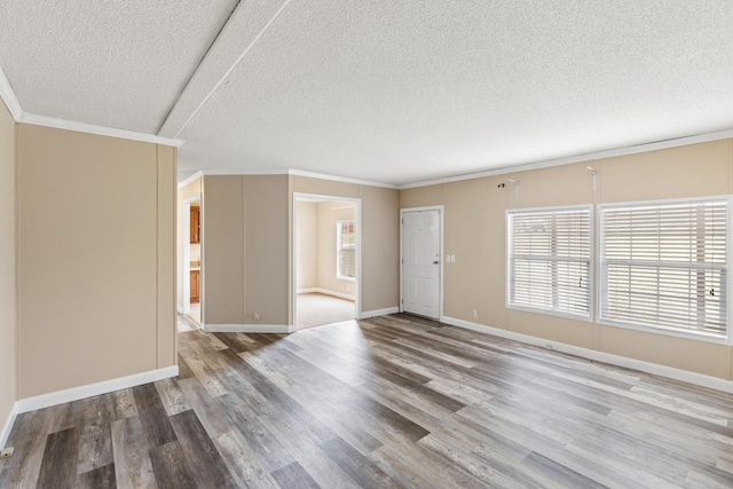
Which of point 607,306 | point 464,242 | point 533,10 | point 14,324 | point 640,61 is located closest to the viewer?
point 533,10

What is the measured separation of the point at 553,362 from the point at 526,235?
174 centimetres

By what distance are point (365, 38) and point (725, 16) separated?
169cm

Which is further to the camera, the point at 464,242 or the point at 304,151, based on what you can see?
the point at 464,242

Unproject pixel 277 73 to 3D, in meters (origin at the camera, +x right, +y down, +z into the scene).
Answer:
(-0.57, -1.09, 2.16)

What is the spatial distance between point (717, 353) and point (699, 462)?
1.71 metres

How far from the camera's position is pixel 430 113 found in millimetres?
2840

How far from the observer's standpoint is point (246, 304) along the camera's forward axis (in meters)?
5.15

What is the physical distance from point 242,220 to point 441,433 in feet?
13.1

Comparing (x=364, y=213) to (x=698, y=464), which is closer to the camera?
(x=698, y=464)

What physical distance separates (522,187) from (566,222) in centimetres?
76

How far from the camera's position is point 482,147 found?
3846 mm

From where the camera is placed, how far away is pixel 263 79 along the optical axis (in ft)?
7.34

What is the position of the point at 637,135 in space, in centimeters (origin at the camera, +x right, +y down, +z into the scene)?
(273, -110, 339)

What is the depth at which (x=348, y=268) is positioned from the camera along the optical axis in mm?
8578

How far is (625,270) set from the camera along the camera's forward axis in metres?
3.89

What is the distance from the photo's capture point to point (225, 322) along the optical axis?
514cm

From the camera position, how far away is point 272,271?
517 cm

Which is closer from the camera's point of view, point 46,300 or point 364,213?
point 46,300

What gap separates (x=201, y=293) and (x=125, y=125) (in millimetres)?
2901

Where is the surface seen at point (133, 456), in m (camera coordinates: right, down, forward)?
(-1.55, 1.41, 2.25)

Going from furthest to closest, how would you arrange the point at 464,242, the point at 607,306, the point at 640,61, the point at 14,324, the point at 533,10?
1. the point at 464,242
2. the point at 607,306
3. the point at 14,324
4. the point at 640,61
5. the point at 533,10

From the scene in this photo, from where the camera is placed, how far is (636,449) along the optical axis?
2.32 meters
